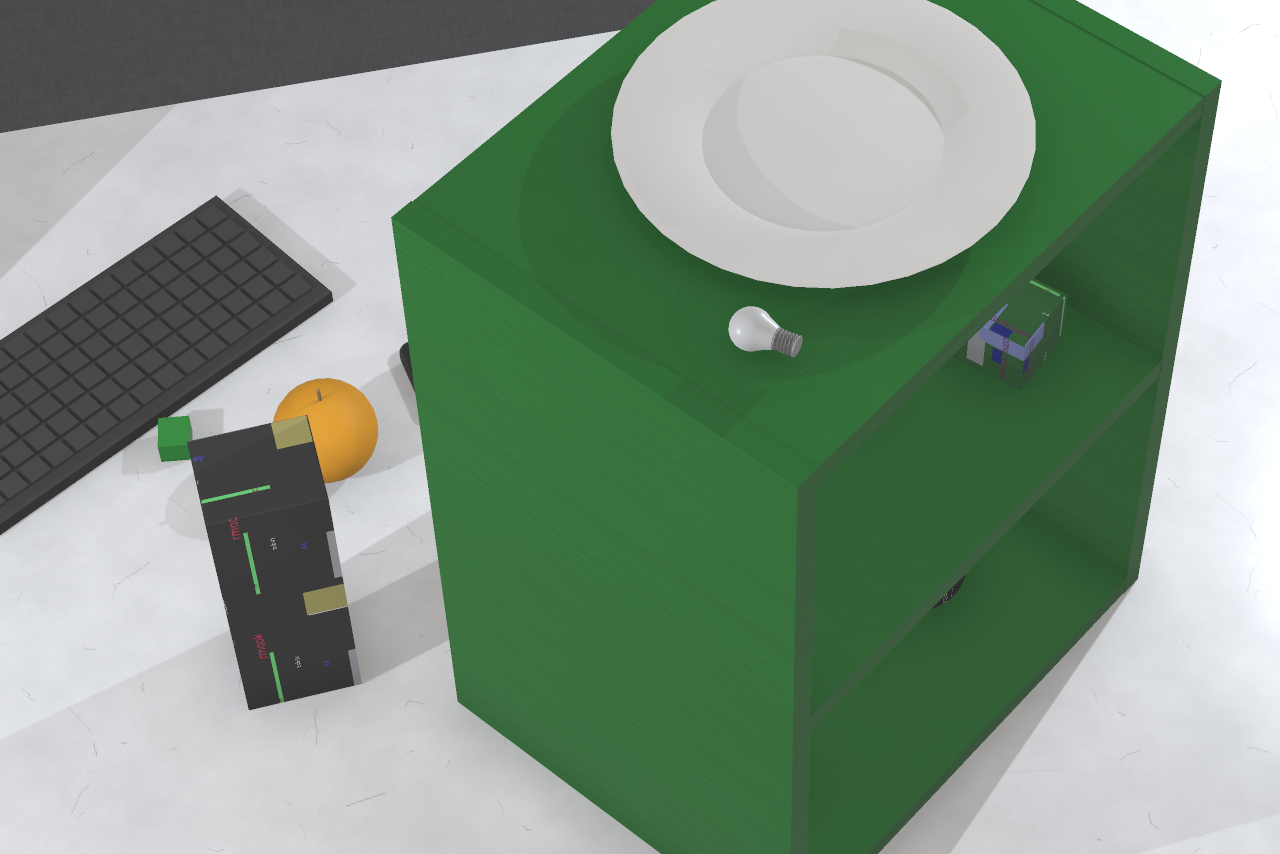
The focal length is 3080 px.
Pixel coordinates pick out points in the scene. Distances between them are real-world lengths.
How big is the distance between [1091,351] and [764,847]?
0.350 metres

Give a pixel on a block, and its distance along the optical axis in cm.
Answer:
(174, 438), 208.5 cm

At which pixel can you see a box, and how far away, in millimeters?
(276,560), 1855 millimeters

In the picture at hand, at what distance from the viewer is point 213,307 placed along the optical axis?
7.077 ft

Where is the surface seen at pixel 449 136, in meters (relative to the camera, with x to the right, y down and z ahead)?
(-0.141, -0.214, 2.276)

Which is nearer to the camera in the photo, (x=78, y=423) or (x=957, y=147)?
(x=957, y=147)

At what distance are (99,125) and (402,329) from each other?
31.1 centimetres

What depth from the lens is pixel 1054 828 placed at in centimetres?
189.8

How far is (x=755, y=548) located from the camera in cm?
155.9

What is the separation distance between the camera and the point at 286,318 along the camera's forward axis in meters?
2.153

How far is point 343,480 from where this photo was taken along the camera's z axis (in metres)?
2.081

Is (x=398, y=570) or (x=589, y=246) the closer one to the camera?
(x=589, y=246)

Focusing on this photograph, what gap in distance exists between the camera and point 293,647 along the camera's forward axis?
6.325 feet

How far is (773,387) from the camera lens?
1.530m

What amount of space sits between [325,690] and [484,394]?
1.248 feet

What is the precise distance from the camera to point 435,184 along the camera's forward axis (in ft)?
5.319

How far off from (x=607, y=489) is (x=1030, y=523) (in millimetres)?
478

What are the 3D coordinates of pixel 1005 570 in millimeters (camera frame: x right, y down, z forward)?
(237, 93, 2000)

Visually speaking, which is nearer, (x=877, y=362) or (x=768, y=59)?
(x=877, y=362)
